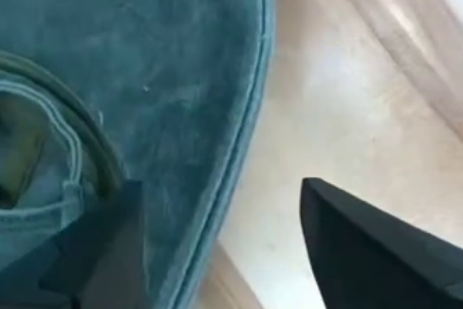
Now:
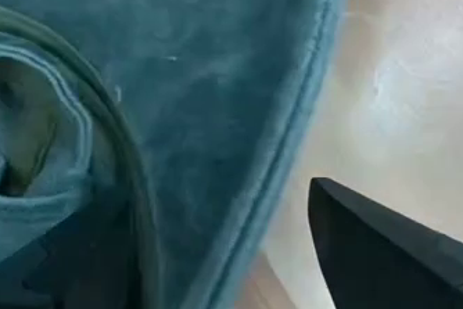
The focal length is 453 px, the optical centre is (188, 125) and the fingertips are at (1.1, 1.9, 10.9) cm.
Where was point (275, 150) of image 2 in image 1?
[229, 155]
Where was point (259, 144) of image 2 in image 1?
[218, 152]
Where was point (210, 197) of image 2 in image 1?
[182, 194]
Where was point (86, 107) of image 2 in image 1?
[74, 129]
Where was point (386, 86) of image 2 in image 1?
[305, 104]
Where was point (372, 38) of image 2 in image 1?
[293, 67]
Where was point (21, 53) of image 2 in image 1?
[18, 87]
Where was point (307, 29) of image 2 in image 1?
[249, 66]
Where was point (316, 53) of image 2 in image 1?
[256, 83]
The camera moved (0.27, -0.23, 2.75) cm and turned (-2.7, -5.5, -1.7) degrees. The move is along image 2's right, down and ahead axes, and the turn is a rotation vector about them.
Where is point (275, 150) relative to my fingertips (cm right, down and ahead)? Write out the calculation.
Match in image 1: (229, 155)
Lens distortion: small, but the parallax is too slight for a reliable depth
Depth ~ 11.4 cm
Right of the camera = (x - centre x) * depth / focal length = (275 - 188) * 11.4 / 453 = 2.2 cm
Down from the camera = (y - centre y) * depth / focal length = (150 - 125) * 11.4 / 453 = 0.6 cm
Offset = (right, down, depth) - fingertips = (2.2, 0.6, 11.4) - (1.1, 1.9, 10.9) = (1.1, -1.3, 0.5) cm
If I closed now, would that point be between the fingertips? maybe
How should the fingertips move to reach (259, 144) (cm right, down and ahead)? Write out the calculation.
Match in image 1: (218, 152)
Lens distortion: small, but the parallax is too slight for a reliable depth
Depth ~ 11.6 cm
Right of the camera = (x - centre x) * depth / focal length = (259 - 188) * 11.6 / 453 = 1.8 cm
Down from the camera = (y - centre y) * depth / focal length = (144 - 125) * 11.6 / 453 = 0.5 cm
Offset = (right, down, depth) - fingertips = (1.8, 0.5, 11.6) - (1.1, 1.9, 10.9) = (0.7, -1.4, 0.7) cm
If I closed now, would that point be between the fingertips? maybe
